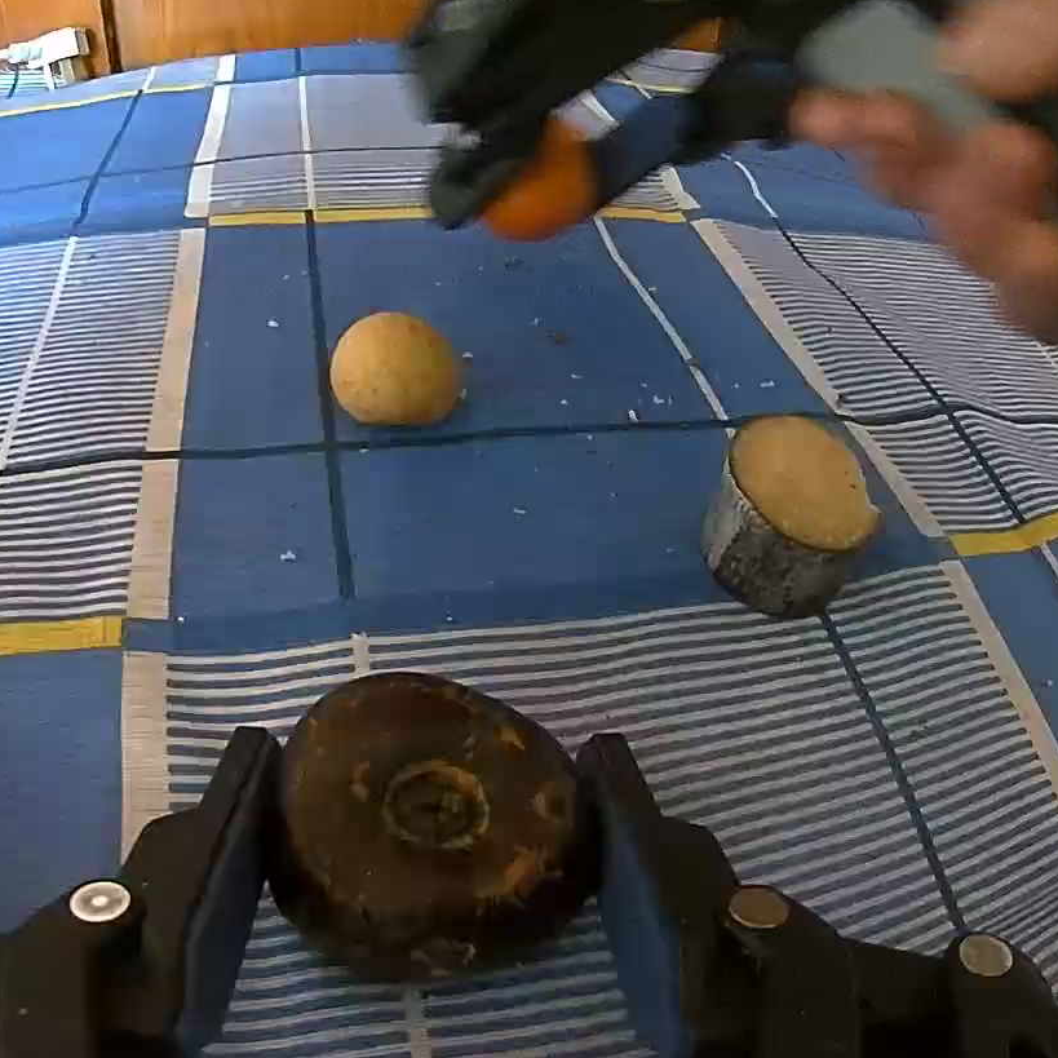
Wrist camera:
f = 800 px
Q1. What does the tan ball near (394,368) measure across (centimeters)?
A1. 2.9 centimeters.

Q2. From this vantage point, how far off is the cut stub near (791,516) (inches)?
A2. 5.3 inches.

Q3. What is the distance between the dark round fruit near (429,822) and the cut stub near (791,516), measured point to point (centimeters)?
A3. 8.6 centimeters.

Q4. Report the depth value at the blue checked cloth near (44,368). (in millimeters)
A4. 185 millimeters.

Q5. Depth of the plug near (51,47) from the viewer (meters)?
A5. 0.335 meters.

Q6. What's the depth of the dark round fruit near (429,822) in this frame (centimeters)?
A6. 9.5 centimeters.

